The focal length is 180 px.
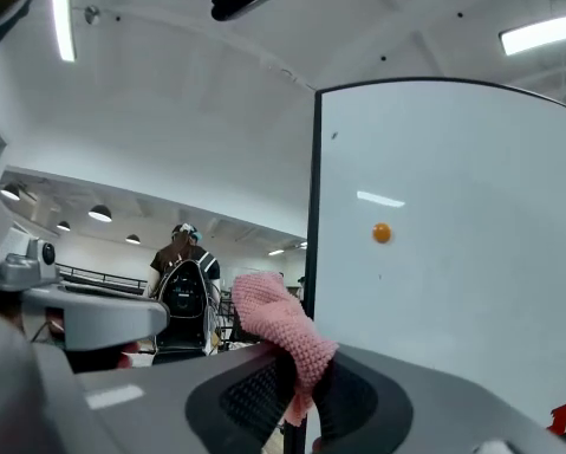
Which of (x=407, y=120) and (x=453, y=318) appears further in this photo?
(x=407, y=120)

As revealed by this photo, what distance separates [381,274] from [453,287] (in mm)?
119

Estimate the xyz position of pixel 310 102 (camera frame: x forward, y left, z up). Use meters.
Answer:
(2.313, -0.342, 1.779)

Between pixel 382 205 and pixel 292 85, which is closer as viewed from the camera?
pixel 382 205

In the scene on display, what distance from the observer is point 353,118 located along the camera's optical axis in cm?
37.9

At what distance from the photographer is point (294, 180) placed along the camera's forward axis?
353.0 centimetres

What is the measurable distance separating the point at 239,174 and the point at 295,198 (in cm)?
113.7

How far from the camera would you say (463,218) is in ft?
0.701

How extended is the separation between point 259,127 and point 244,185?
98.3 cm

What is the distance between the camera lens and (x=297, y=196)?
3.485 metres

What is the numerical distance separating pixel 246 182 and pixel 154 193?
1.400 meters

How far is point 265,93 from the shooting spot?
231.2 cm

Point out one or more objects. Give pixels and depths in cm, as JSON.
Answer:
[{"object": "orange magnet", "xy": [382, 233], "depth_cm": 26.8}]

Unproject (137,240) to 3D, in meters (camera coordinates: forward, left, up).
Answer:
(5.630, 5.253, -0.335)

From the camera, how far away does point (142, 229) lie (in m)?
5.629

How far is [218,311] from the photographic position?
911 mm

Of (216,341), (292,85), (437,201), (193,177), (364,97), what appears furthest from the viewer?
(193,177)

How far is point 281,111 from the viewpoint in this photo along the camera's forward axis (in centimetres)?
253.8
